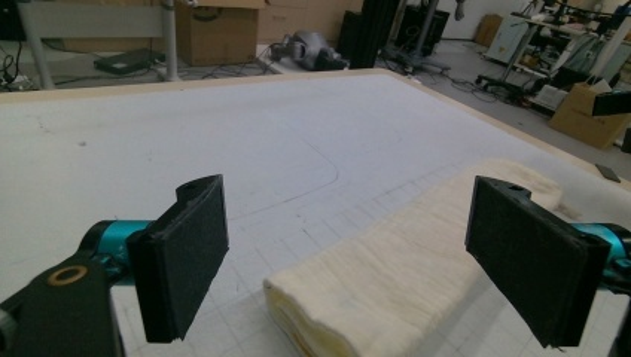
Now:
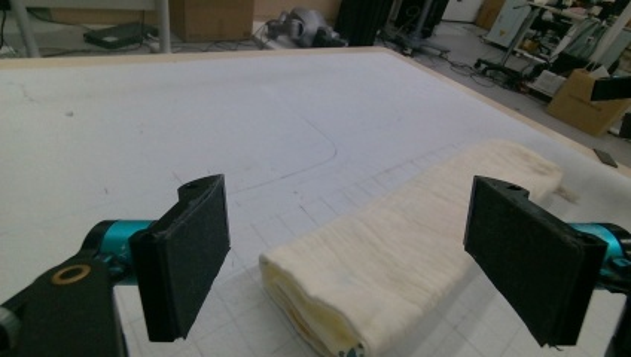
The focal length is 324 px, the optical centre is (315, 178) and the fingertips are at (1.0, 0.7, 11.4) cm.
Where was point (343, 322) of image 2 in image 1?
[345, 346]
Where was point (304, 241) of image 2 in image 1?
[306, 265]
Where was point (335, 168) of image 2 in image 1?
[337, 191]
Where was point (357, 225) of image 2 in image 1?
[359, 248]
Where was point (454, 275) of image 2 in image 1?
[455, 297]
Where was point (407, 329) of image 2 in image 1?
[407, 352]
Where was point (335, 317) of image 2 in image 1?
[337, 341]
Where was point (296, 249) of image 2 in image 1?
[299, 273]
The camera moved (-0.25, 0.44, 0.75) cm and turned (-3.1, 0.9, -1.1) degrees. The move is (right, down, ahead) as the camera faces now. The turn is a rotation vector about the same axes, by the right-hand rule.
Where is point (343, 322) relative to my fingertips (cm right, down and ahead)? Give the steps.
Same point in image 1: (345, 346)
Lens distortion: small
Without the rotation = (345, 346) rotated by (3.1, -0.9, 1.1) degrees = (336, 325)
Parallax in x = 336 - 343 = -7 px, too small to triangulate
Depth: about 13.3 cm
Right of the camera = (x - centre x) * depth / focal length = (343 - 315) * 13.3 / 324 = 1.1 cm
Down from the camera = (y - centre y) * depth / focal length = (322 - 178) * 13.3 / 324 = 5.9 cm
From the fingertips = (right, down, depth) - fingertips = (1.1, 5.9, 13.3) - (1.0, 0.7, 11.4) = (0.1, 5.2, 1.9) cm
Would closing now pinch that exact spot? no
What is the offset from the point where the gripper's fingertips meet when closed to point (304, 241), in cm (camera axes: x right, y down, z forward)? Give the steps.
Same point in image 1: (306, 265)
Lens distortion: small
Without the rotation = (306, 265) rotated by (3.1, -0.9, 1.1) degrees = (300, 246)
Parallax in y = 246 - 241 = 5 px, too small to triangulate
Depth: about 17.4 cm
Right of the camera = (x - centre x) * depth / focal length = (304 - 315) * 17.4 / 324 = -0.6 cm
Down from the camera = (y - centre y) * depth / focal length = (241 - 178) * 17.4 / 324 = 3.4 cm
From the fingertips = (right, down, depth) - fingertips = (-0.6, 3.4, 17.4) - (1.0, 0.7, 11.4) = (-1.6, 2.7, 6.0) cm
Would closing now pinch that exact spot? no
